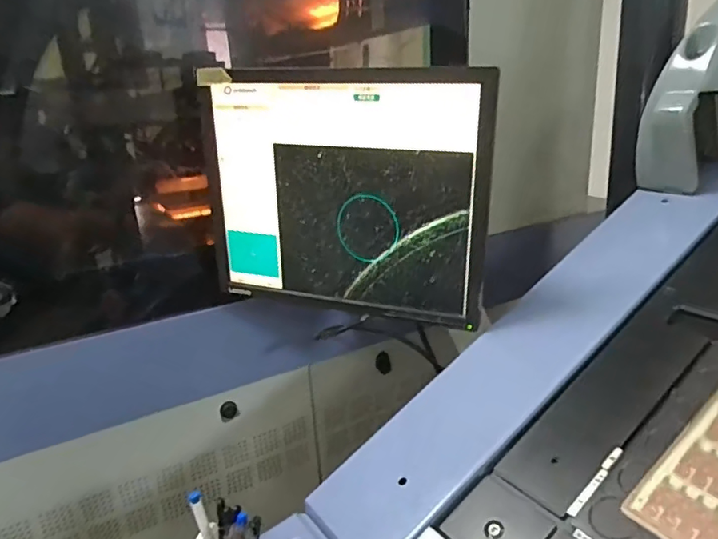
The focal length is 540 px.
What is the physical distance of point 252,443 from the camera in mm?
1036

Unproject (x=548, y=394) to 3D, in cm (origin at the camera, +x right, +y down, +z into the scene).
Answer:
(19.4, 12.9, 55.7)

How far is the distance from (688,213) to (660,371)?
0.904ft

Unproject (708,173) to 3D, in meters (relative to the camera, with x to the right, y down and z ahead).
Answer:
(0.475, -0.130, 0.737)

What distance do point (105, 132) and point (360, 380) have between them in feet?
3.867

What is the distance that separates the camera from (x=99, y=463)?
87.6 cm

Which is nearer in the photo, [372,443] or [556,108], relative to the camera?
[372,443]

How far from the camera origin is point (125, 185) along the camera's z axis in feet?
5.649

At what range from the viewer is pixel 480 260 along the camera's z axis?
656 millimetres

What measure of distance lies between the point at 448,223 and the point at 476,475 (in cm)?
27.9

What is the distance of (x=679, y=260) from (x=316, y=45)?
4.766 feet

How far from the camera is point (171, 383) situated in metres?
0.911

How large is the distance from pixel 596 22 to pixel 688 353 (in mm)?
859

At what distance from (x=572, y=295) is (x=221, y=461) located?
2.308 ft

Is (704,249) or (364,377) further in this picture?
(364,377)

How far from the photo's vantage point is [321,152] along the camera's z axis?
0.667 meters

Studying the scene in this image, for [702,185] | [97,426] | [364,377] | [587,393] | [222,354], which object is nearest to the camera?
[587,393]

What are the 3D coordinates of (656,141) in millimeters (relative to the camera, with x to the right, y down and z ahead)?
(396, -170, 723)

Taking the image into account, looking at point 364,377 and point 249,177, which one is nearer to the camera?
point 249,177

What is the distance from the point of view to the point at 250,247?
2.566 ft

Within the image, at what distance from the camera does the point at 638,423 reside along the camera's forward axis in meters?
0.491

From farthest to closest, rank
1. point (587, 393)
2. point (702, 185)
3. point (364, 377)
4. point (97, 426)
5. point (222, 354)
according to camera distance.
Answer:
point (364, 377)
point (222, 354)
point (97, 426)
point (702, 185)
point (587, 393)

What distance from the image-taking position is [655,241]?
67.7 cm
